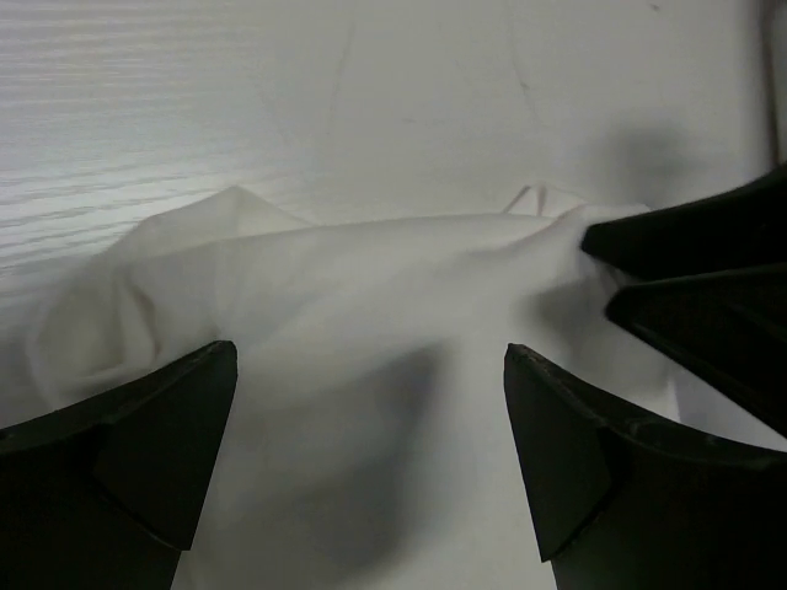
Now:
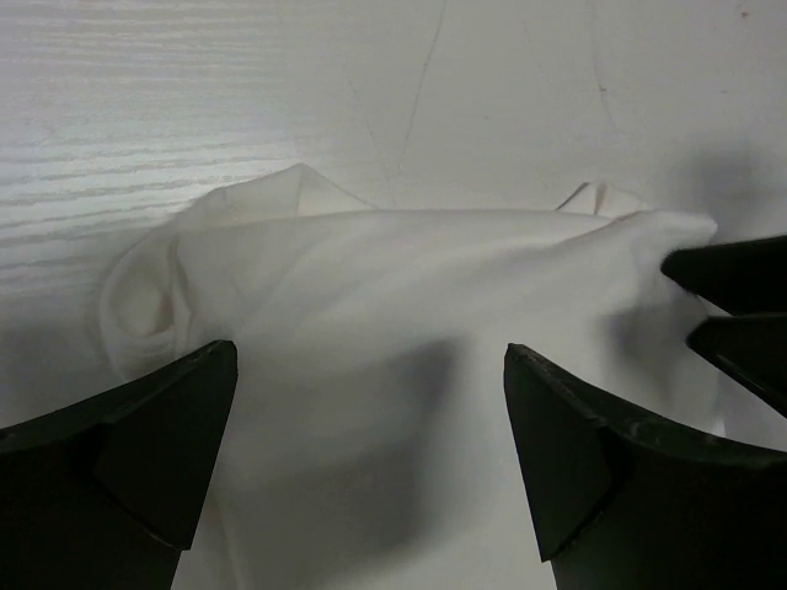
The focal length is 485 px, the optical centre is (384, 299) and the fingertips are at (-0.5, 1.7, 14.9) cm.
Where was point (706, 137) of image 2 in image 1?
[634, 127]
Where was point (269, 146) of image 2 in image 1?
[180, 165]
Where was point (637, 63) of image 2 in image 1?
[557, 57]
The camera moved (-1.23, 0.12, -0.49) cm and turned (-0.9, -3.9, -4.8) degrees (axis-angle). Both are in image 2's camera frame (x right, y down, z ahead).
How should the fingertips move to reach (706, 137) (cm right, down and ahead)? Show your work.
In image 1: (634, 127)
Lens distortion: small, but the shift is too small to rely on once the turn is undone
Depth by eye ≈ 26.4 cm
Right of the camera ≈ 17.8 cm
Down from the camera ≈ -9.0 cm
From the fingertips = (right, down, depth) − fingertips = (17.8, -9.0, 26.4) − (-0.5, 1.7, 14.9) = (18.3, -10.7, 11.5) cm
Is that point where the fingertips would close? no
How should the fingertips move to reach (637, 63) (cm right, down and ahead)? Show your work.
In image 1: (557, 57)
Lens distortion: small, but the shift is too small to rely on once the turn is undone
Depth by eye ≈ 23.4 cm
Right of the camera ≈ 12.4 cm
Down from the camera ≈ -11.6 cm
From the fingertips = (right, down, depth) − fingertips = (12.4, -11.6, 23.4) − (-0.5, 1.7, 14.9) = (12.9, -13.3, 8.5) cm
Is that point where the fingertips would close? no
